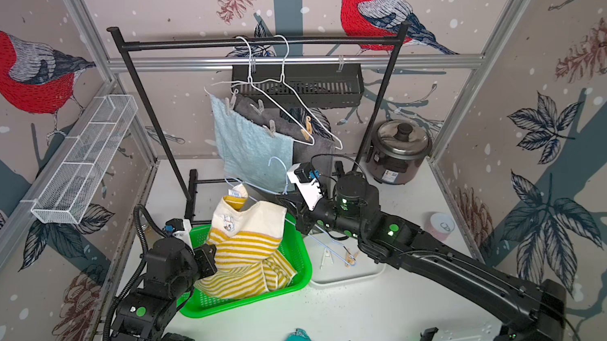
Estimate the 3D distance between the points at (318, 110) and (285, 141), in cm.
43.8
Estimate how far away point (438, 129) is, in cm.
118.7
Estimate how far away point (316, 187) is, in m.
0.571
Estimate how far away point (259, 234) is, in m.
0.787
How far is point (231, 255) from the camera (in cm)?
76.7
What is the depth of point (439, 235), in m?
0.951
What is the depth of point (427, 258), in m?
0.476
